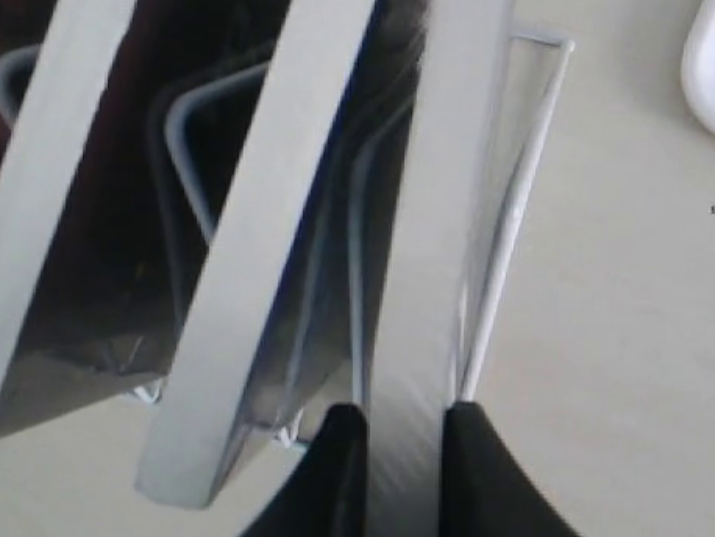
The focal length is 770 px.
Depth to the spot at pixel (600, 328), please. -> Around 304mm.
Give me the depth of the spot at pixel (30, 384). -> It's 132mm away.
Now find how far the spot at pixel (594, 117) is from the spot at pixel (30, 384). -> Roughly 246mm in a straight line.
